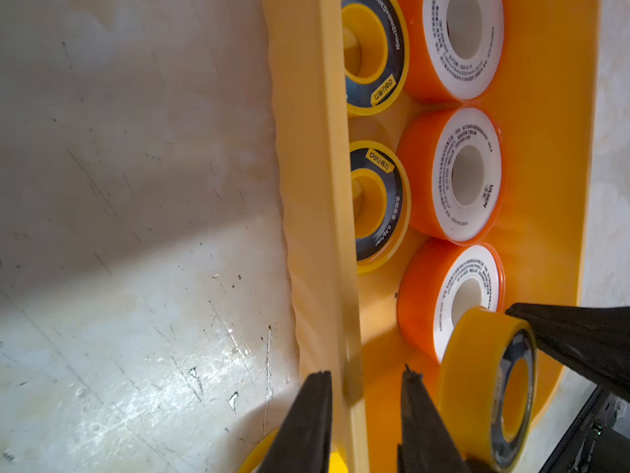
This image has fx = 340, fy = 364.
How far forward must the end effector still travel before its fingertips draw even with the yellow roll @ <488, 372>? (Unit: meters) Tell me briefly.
Roughly 0.022 m ahead of the tips.
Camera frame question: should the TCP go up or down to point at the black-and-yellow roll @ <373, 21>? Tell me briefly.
Direction: up.
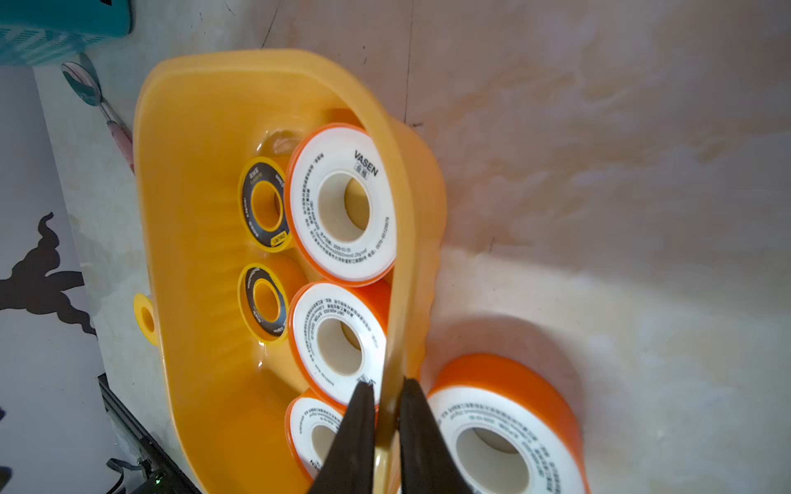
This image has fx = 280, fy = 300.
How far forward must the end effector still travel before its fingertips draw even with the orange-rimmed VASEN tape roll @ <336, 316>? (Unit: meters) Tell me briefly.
Roughly 0.056 m ahead of the tips.
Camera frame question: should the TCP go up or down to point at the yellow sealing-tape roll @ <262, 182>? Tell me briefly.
Direction: up.
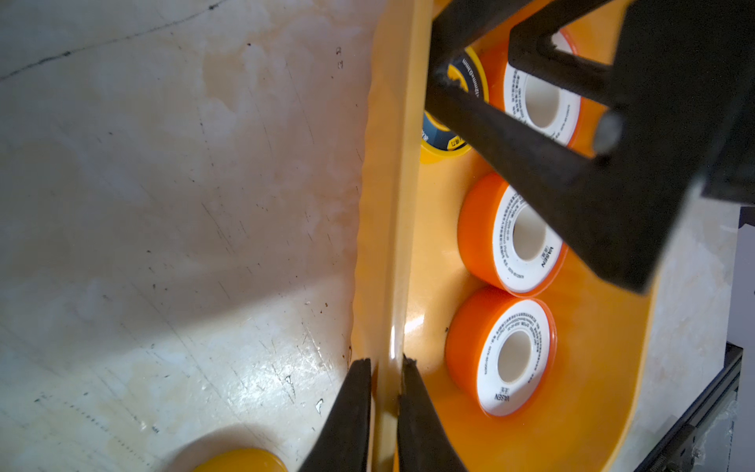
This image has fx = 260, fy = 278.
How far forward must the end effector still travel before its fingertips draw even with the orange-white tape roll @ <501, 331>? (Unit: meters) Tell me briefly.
Roughly 0.048 m ahead of the tips.
